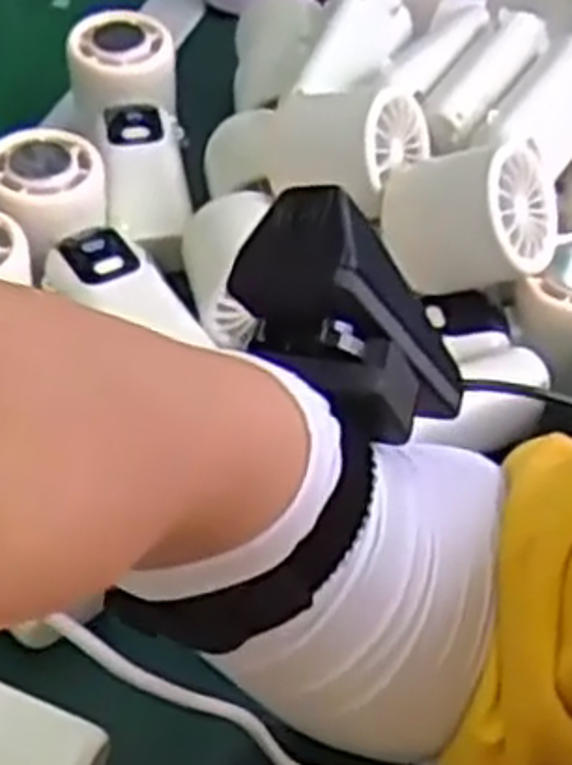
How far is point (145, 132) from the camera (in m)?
0.570
